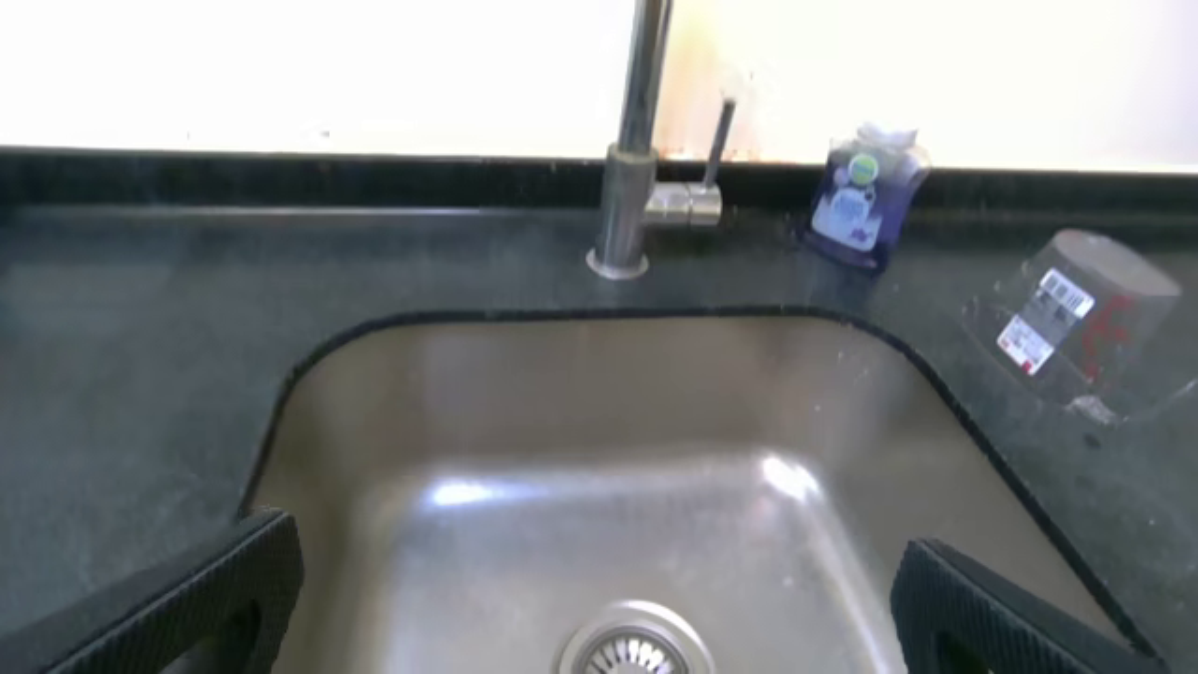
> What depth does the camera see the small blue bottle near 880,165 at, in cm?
49.2 cm.
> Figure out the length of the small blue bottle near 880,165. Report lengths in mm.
112 mm.
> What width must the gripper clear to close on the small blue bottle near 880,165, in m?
0.071 m.
